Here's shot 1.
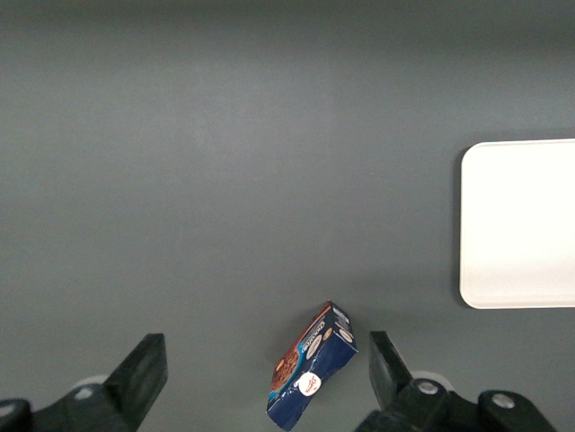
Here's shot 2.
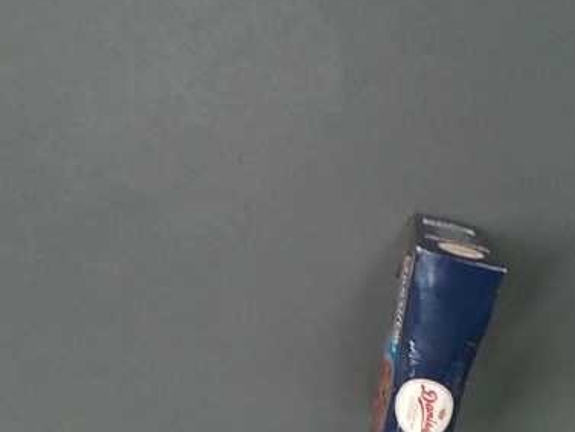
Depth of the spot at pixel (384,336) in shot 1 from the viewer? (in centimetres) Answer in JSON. {"value_cm": 13.9}
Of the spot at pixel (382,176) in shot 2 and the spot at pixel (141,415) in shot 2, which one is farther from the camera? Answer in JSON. {"value": "spot at pixel (141,415) in shot 2"}
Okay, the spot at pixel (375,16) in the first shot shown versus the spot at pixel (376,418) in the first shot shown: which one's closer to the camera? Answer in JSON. {"value": "spot at pixel (376,418) in the first shot shown"}
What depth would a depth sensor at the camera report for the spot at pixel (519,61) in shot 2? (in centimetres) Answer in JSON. {"value_cm": 35.1}
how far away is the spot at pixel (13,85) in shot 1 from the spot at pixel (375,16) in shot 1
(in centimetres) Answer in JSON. {"value_cm": 21.5}
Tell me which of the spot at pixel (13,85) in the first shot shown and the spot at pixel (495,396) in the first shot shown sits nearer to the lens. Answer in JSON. {"value": "spot at pixel (495,396) in the first shot shown"}
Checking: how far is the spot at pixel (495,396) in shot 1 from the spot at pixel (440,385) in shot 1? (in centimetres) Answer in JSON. {"value_cm": 1.4}
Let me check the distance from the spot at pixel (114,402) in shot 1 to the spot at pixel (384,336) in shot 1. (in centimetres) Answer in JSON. {"value_cm": 9.8}
